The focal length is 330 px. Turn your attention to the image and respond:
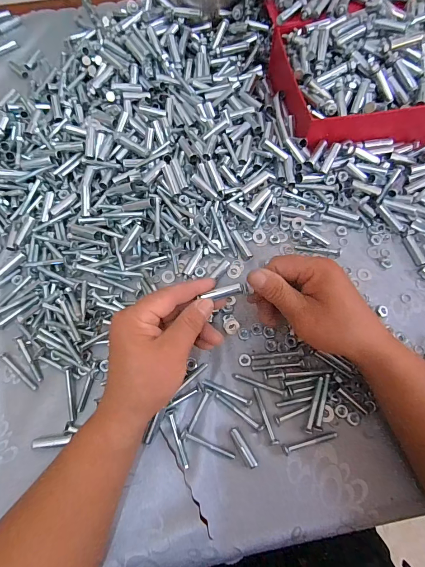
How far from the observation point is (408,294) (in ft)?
1.246

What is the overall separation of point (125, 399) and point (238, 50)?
51.7 centimetres

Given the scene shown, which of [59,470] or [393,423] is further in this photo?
[393,423]

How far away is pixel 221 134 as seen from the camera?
0.420 metres

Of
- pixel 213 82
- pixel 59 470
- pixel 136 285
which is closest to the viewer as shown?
pixel 59 470

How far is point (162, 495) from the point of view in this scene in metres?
0.308

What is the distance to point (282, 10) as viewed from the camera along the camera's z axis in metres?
0.445

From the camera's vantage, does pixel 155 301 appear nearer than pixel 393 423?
Yes

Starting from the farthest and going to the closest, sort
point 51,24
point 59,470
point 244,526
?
point 51,24 → point 244,526 → point 59,470

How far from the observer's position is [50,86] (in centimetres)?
47.8

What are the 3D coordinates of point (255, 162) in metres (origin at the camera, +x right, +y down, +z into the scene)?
(0.055, -0.157, 0.422)

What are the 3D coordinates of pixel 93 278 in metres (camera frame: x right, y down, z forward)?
(-0.145, -0.006, 0.398)

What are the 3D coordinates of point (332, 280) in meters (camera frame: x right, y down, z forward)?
(0.102, -0.002, 0.276)

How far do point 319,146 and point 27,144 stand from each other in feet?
1.271

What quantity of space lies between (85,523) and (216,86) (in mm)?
542

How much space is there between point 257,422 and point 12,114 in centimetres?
51.5

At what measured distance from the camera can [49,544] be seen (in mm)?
236

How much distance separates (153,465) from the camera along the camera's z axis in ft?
1.044

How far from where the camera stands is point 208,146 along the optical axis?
16.18 inches

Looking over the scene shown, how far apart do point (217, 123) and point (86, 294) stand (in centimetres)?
27.2

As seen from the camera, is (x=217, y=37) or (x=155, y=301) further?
(x=217, y=37)

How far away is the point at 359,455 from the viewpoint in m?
0.322

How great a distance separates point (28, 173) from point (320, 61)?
40.3cm
